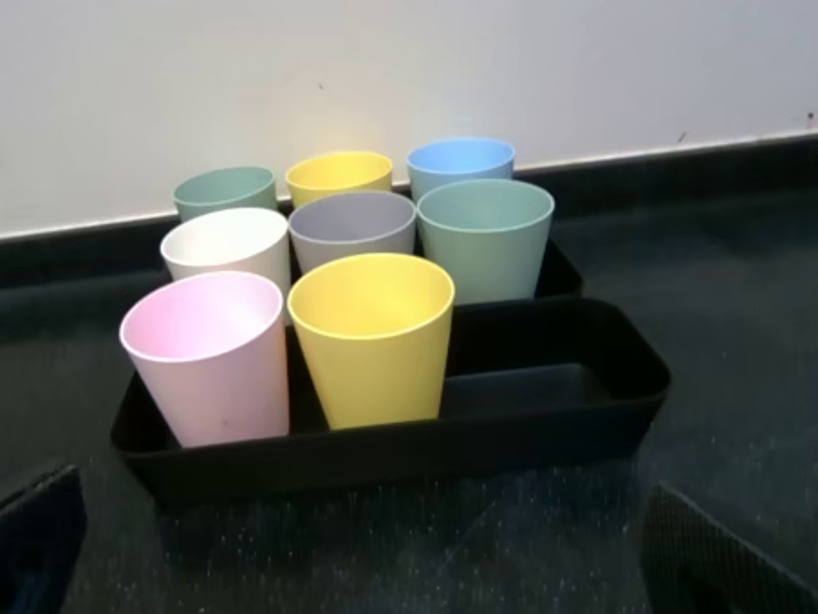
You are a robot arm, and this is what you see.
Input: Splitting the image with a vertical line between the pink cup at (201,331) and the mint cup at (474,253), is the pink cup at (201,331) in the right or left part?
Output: left
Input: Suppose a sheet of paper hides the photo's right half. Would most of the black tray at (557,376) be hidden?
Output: yes
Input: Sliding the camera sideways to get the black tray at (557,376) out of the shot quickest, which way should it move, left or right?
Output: left
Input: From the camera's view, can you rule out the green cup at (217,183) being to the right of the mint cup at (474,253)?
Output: yes
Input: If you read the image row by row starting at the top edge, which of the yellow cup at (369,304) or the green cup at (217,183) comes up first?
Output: the green cup
